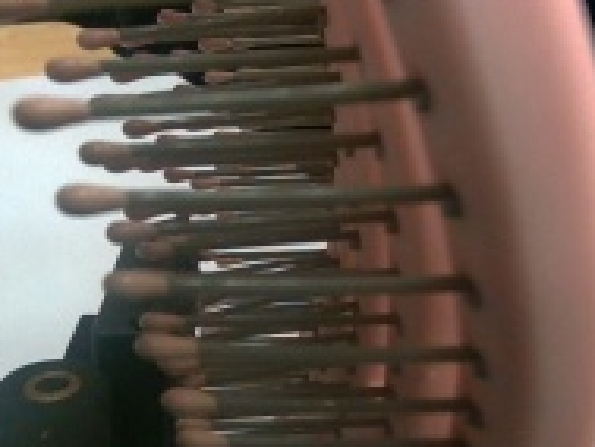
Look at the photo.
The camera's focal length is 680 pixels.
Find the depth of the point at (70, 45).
56 cm from the camera.
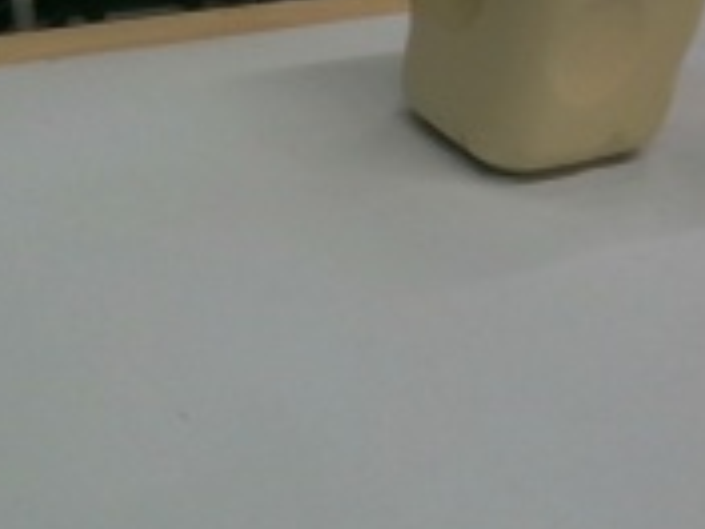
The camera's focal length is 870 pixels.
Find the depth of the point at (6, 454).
19 cm from the camera.
